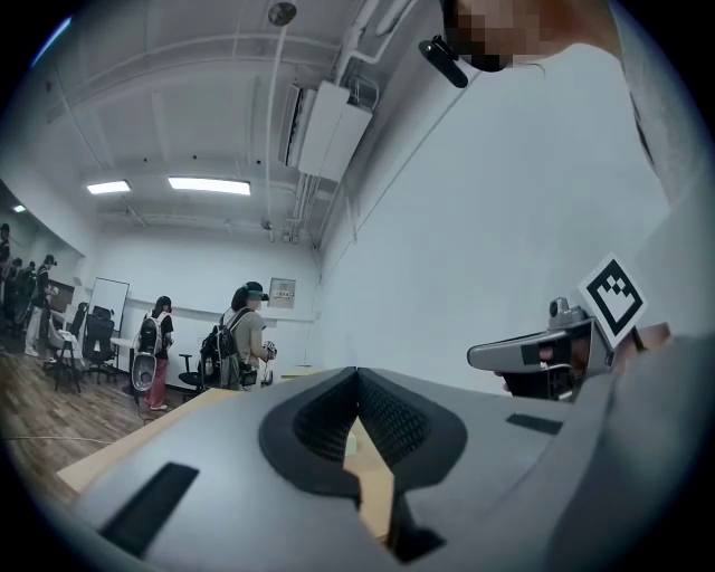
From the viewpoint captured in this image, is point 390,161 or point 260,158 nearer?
point 390,161

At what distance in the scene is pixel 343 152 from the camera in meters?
1.50

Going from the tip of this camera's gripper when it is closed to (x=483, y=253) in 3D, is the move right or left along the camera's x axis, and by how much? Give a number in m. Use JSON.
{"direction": "right", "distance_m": 0.441}

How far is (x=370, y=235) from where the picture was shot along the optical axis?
139.9 cm

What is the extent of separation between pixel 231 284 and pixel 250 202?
150.1 cm

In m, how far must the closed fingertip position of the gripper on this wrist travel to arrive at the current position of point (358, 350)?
1.34

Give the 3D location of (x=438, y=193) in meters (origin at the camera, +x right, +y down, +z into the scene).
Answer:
(0.403, -0.447, 0.718)

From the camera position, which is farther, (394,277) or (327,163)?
(327,163)

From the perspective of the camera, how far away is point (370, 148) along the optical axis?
1691 millimetres

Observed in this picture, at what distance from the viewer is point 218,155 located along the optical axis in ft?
5.54

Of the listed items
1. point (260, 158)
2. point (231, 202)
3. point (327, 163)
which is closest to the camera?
point (327, 163)

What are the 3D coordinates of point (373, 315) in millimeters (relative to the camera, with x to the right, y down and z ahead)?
(128, 217, 1189)

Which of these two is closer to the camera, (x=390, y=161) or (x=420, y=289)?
(x=420, y=289)

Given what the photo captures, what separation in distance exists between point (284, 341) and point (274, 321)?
40.4 cm

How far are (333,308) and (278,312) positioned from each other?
4.277ft

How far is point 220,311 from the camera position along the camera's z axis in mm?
2486

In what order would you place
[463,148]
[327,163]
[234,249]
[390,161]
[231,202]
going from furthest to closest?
[234,249]
[231,202]
[327,163]
[390,161]
[463,148]

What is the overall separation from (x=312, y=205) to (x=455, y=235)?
2504 mm

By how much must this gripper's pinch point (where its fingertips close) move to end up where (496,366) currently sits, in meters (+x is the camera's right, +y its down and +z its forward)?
(0.137, 0.031, 0.024)

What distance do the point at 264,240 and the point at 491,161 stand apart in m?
3.61

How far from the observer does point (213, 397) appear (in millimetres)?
674

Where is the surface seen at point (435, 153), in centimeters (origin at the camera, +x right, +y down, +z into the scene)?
(43.2, -71.9, 73.3)

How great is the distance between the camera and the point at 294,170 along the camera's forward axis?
212.3 cm

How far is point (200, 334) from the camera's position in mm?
2234

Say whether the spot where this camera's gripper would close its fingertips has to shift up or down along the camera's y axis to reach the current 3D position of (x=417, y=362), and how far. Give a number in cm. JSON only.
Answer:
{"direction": "down", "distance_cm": 31.2}

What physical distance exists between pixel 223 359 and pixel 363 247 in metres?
1.43

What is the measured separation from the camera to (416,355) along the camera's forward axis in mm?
748
